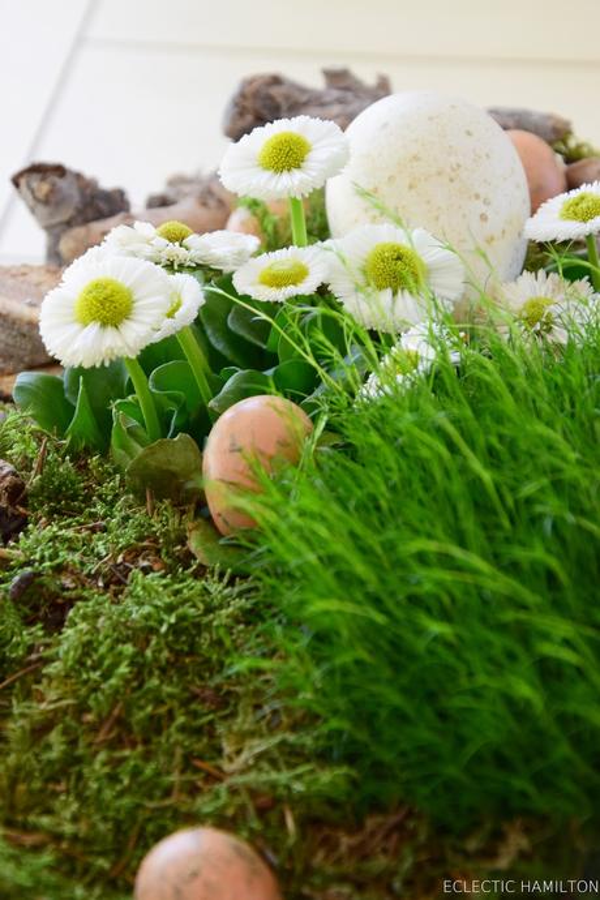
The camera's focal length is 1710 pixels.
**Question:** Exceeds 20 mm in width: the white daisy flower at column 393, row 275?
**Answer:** Yes

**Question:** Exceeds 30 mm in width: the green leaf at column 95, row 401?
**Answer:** No

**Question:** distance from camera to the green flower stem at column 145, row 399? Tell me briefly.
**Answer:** 521 mm or so.

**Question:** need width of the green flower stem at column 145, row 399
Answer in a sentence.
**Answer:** It's about 4 mm across.

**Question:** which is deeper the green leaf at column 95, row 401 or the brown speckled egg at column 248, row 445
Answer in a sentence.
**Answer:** The green leaf is farther.

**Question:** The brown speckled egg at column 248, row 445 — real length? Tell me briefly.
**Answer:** 38 mm or so.

